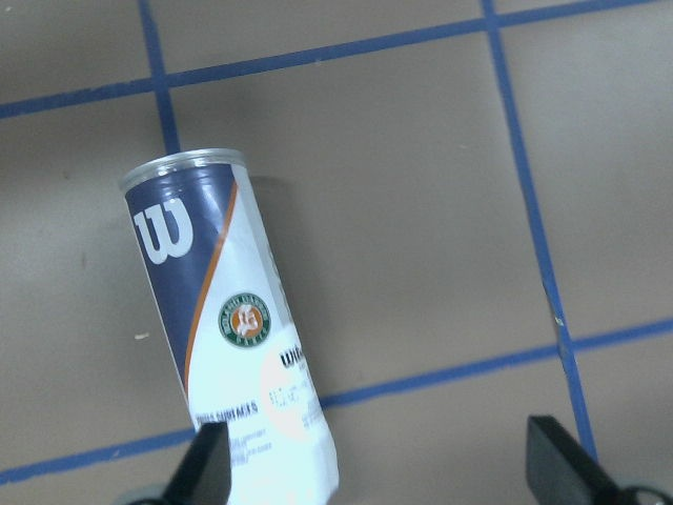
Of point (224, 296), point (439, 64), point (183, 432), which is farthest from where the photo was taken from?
point (439, 64)

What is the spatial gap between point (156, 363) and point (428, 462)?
19.9cm

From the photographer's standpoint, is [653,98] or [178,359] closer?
[178,359]

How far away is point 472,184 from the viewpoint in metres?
0.35

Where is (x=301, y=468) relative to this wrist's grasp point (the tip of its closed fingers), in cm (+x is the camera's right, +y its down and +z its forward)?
(-3.2, 5.8, 10.2)

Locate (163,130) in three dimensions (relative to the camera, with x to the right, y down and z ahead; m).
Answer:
(-0.120, -0.085, 0.336)

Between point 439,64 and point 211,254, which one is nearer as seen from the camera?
point 211,254

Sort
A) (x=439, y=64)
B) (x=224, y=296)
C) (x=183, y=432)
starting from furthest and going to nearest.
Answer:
(x=439, y=64) → (x=183, y=432) → (x=224, y=296)

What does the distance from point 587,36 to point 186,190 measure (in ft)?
1.02

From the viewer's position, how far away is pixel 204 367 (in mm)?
260

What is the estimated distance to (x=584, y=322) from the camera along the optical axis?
13.82 inches

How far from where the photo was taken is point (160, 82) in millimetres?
337

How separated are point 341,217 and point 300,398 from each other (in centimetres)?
13.0

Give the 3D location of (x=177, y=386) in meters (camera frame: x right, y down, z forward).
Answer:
(-0.108, 0.089, 0.329)

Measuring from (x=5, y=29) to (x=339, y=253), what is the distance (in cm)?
27.5

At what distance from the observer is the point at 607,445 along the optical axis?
1.143ft

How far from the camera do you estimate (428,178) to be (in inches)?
13.69

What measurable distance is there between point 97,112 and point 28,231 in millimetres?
93

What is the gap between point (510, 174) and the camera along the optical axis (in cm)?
35.2

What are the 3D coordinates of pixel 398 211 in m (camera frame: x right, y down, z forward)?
(0.043, -0.030, 0.345)

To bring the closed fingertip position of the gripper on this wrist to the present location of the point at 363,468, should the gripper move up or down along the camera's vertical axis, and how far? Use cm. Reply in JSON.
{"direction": "down", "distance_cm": 9.0}

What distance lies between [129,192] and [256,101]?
0.384 feet

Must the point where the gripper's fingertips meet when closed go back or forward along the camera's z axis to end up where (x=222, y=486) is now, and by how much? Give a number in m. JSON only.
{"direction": "back", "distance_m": 0.024}

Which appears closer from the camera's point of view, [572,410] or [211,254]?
[211,254]

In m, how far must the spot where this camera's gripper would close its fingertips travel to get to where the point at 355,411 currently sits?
0.18

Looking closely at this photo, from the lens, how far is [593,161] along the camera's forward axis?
357mm

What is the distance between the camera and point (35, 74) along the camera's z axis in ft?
1.09
